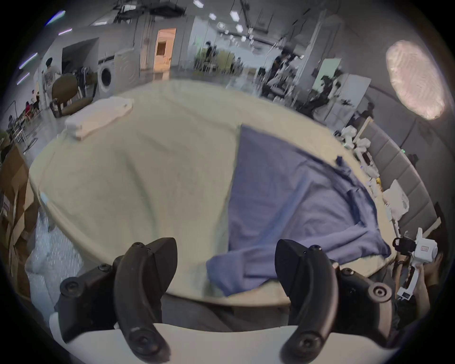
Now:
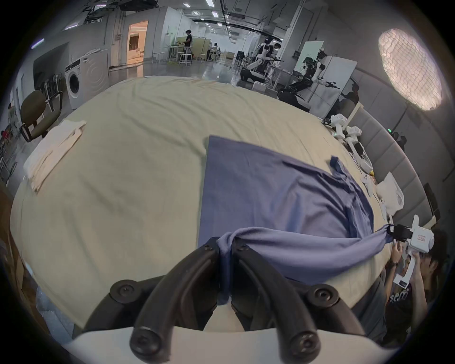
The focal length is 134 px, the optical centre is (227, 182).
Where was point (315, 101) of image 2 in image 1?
[331, 119]
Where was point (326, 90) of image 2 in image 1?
[342, 108]
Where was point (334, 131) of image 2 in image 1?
[344, 142]
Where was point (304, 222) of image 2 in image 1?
[313, 188]
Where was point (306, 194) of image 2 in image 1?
[313, 173]
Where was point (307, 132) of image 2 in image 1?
[318, 137]
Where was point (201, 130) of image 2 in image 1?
[235, 119]
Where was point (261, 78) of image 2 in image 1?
[281, 95]
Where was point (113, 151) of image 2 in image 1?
[165, 120]
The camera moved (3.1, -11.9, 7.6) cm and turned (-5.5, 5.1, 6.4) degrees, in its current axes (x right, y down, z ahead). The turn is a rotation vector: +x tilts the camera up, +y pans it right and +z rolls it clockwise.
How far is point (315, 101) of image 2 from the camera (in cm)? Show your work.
Match in image 1: (331, 119)
Lens distortion: too large to triangulate
Depth ≈ 240.2 cm
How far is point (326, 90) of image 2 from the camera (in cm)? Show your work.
Match in image 1: (342, 108)
Lens distortion: too large to triangulate
Depth ≈ 196.3 cm
